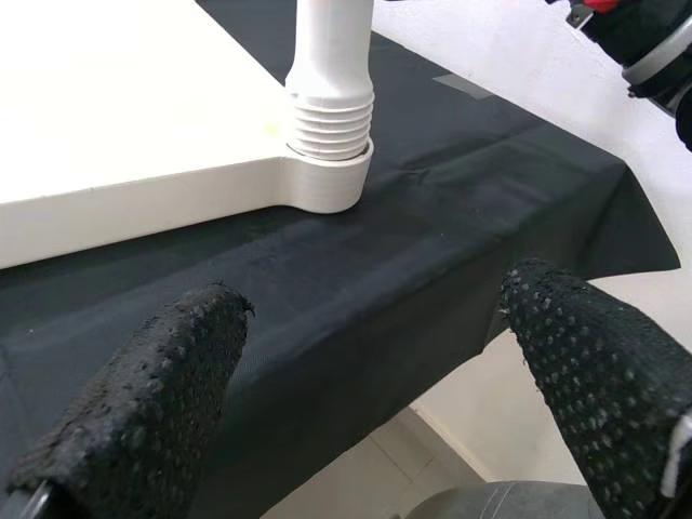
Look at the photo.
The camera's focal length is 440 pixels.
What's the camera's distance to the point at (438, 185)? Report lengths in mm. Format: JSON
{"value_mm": 361}
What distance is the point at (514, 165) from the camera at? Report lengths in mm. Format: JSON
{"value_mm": 410}
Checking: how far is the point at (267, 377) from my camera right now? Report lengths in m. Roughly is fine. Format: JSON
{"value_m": 0.22}
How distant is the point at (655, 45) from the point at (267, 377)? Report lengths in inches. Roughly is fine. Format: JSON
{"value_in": 11}
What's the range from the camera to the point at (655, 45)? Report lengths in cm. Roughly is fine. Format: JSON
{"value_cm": 26}
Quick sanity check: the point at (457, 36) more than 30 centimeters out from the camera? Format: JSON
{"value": true}
